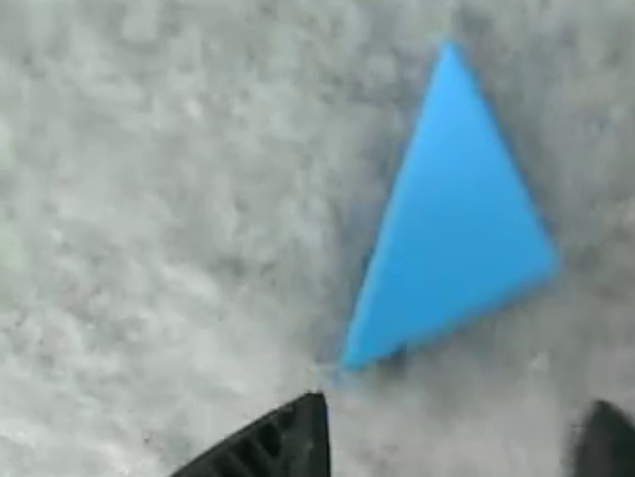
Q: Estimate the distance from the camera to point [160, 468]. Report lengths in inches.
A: approximately 5.5 inches
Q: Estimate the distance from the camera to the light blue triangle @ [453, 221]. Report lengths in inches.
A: approximately 4.5 inches
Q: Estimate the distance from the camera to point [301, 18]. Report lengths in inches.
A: approximately 4.7 inches
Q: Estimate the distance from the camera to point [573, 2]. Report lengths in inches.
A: approximately 4.5 inches
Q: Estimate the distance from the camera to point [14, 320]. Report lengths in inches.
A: approximately 5.3 inches
